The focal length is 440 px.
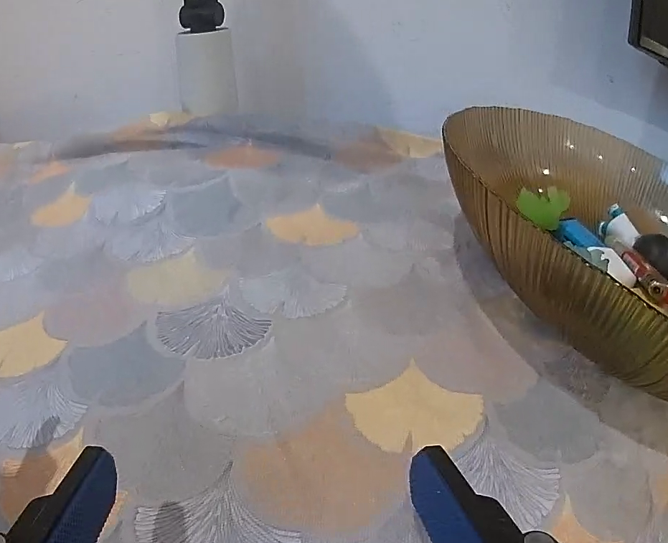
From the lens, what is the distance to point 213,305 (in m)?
0.213

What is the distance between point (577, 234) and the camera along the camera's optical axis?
0.274m

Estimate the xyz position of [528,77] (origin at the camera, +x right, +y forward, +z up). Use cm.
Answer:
(19.2, 37.1, 19.0)

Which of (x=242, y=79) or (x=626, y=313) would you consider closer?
(x=626, y=313)

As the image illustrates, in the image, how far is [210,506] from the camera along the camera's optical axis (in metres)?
0.130

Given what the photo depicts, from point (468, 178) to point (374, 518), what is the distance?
139mm

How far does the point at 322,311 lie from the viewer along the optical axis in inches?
8.46

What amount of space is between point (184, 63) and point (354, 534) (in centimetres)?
34.4

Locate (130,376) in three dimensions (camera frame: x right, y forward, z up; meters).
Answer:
(-0.087, 0.173, -0.045)

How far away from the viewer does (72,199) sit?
29.1cm

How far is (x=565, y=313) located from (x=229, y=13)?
37.8 centimetres

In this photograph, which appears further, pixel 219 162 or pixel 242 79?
pixel 242 79

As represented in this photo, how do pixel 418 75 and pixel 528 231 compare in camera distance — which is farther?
pixel 418 75

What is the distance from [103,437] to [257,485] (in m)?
0.065

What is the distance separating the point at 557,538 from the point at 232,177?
0.916 ft

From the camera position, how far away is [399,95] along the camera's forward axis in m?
0.400

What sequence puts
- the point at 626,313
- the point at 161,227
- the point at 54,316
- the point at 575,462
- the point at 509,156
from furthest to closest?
1. the point at 509,156
2. the point at 161,227
3. the point at 54,316
4. the point at 575,462
5. the point at 626,313

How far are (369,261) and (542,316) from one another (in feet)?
0.342

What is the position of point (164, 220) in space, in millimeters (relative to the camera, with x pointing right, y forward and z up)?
(-107, 268, 35)

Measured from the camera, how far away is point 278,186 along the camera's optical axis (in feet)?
0.989

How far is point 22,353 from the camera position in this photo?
0.175 meters

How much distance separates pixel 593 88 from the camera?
363 millimetres

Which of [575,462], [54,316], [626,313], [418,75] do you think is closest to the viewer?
[626,313]
